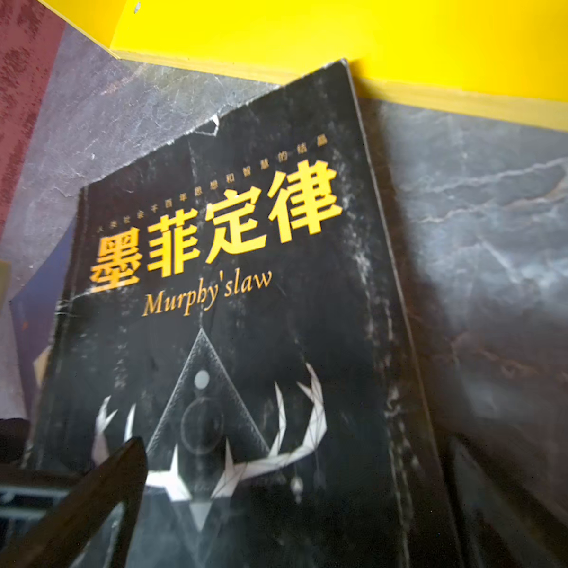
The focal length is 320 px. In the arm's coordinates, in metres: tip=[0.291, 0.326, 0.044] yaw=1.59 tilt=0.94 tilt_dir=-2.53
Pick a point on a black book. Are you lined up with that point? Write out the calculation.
Black book: at (234, 348)
Going straight down, the gripper lands at: (305, 451)
Gap right in the picture ≈ -0.030 m
Gap up in the picture ≈ 0.032 m
Picture right, in the arm's axes = (cos(yaw), sin(yaw)) = (cos(1.59), sin(1.59)) = (-0.019, 1.000)
Picture up, in the arm's axes = (-sin(yaw), cos(yaw)) = (-1.000, -0.019)
Move = gap right × picture right + gap up × picture up = -0.030 × (-0.019, 1.000) + 0.032 × (-1.000, -0.019) = (-0.031, -0.031) m
Target = tip + move = (0.291, 0.326) + (-0.031, -0.031) = (0.260, 0.295) m
Distance to move = √((-0.031)² + (-0.031)²) = 0.044 m
Lined up (within 0.02 m)? 0.044 ≥ 0.02, so no
